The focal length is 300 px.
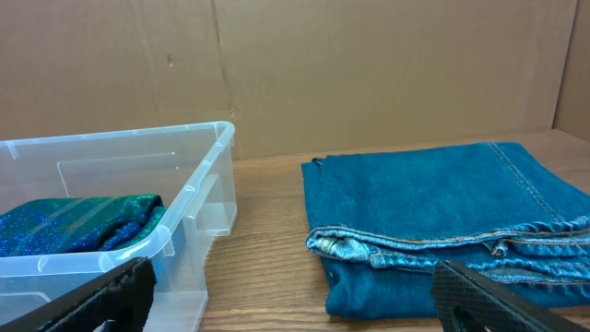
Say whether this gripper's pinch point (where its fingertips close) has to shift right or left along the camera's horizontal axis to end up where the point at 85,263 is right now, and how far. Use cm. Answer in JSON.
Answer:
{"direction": "left", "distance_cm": 13.1}

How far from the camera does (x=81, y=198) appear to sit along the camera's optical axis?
0.422 metres

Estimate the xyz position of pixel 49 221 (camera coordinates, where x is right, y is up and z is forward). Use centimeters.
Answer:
(-31.0, -7.3, 37.7)

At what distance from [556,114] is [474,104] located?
185 mm

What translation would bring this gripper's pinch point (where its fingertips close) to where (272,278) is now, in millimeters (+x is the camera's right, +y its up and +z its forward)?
(-22, -93, 244)

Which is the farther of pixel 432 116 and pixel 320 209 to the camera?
pixel 432 116

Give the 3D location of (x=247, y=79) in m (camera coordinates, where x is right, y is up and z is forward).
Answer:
(-0.087, 0.165, 0.581)

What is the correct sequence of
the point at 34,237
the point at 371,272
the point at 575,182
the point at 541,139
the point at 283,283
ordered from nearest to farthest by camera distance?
the point at 371,272 < the point at 283,283 < the point at 34,237 < the point at 575,182 < the point at 541,139

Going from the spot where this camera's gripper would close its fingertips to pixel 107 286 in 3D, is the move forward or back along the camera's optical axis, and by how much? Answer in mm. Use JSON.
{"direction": "back", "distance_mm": 22}

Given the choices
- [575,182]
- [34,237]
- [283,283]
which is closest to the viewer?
[283,283]

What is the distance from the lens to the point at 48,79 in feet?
1.831

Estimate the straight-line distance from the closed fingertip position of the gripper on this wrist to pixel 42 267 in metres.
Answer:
0.189

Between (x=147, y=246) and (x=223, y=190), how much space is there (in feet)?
0.632

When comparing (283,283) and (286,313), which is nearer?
(286,313)

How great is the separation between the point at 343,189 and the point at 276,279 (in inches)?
5.15

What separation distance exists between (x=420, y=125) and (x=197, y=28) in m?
0.484

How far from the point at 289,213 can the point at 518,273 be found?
27.8 cm

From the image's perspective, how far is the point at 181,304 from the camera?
0.258m

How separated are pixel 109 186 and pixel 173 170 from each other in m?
0.113

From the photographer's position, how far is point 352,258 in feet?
0.894

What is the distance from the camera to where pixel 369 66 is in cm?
58.3

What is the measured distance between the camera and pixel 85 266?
0.187m

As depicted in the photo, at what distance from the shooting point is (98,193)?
0.476 meters

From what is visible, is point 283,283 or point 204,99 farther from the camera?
point 204,99

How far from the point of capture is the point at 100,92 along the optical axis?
573mm

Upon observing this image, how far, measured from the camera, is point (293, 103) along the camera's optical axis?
60.5cm

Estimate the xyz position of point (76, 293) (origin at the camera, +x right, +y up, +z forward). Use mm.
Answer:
(-49, -29, 67)
